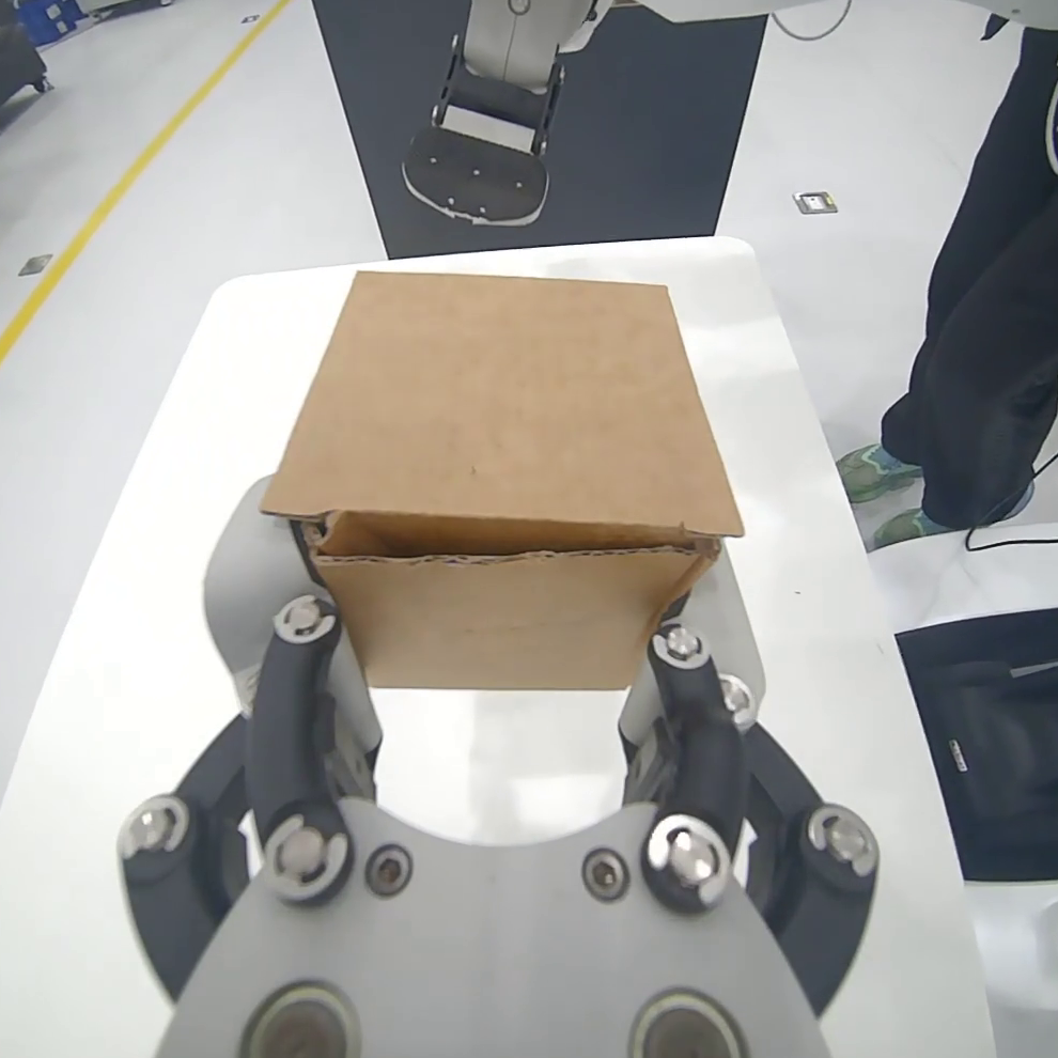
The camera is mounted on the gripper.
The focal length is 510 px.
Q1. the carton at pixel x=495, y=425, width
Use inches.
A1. 3.2 inches

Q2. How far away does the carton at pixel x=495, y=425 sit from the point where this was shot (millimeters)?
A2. 100 millimeters

